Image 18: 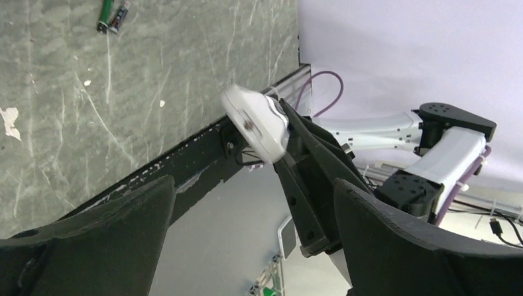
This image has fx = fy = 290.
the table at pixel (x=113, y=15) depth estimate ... 0.337 m.
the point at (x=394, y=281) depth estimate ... 0.079 m.
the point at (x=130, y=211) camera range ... 0.101 m.
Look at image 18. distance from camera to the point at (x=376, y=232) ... 0.092 m.
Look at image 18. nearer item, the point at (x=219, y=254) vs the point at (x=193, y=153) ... The point at (x=193, y=153).
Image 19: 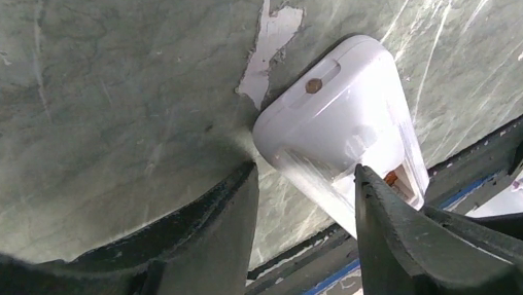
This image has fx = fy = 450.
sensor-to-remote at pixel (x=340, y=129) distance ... 0.131 m.
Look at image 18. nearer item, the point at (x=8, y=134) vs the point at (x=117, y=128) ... The point at (x=8, y=134).
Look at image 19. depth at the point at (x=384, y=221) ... 0.092 m.
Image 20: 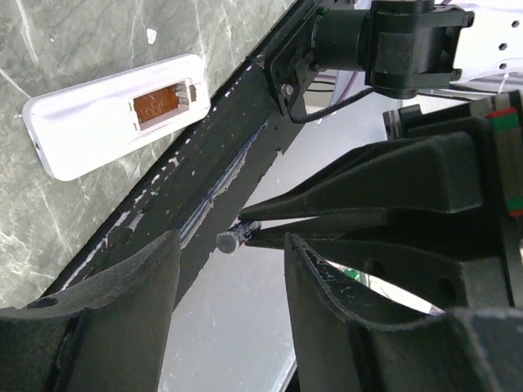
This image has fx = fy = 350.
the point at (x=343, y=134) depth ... 0.573 m.
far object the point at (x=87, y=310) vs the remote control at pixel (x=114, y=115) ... The remote control at pixel (x=114, y=115).
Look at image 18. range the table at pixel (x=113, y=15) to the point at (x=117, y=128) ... 0.136 m.
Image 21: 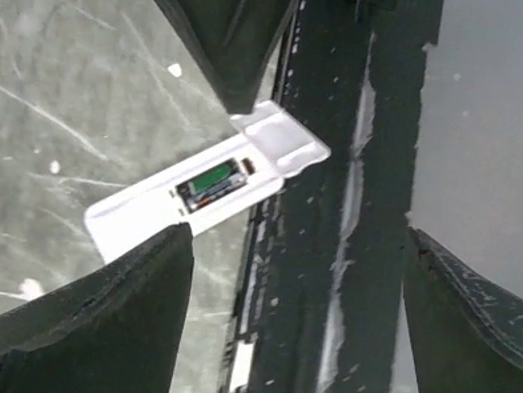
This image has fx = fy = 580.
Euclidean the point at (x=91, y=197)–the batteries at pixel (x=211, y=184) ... 0.080 m.
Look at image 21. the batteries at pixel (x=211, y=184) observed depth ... 0.395 m.
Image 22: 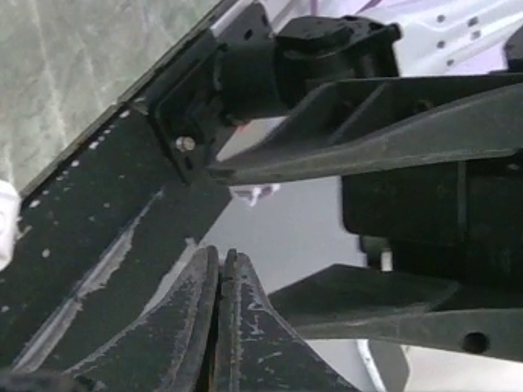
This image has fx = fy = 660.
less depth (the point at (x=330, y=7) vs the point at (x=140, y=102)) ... The point at (x=140, y=102).
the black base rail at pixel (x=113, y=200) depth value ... 0.432 m.
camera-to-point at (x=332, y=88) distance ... 0.241 m.
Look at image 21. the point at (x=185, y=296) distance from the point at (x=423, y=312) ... 0.060 m.
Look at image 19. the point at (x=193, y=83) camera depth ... 0.113 m.
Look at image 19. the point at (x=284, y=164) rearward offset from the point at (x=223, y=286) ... 0.033 m.
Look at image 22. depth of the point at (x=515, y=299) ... 0.211 m.
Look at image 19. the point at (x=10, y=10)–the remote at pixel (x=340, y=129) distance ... 0.085 m.
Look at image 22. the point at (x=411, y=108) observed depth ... 0.224 m.
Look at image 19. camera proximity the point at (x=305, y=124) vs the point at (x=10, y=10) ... The point at (x=10, y=10).
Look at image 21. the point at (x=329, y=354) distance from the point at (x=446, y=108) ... 0.220 m.
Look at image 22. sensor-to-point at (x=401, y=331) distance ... 0.207 m.
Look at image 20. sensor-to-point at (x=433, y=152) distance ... 0.104 m.
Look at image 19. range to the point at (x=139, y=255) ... 0.078 m.
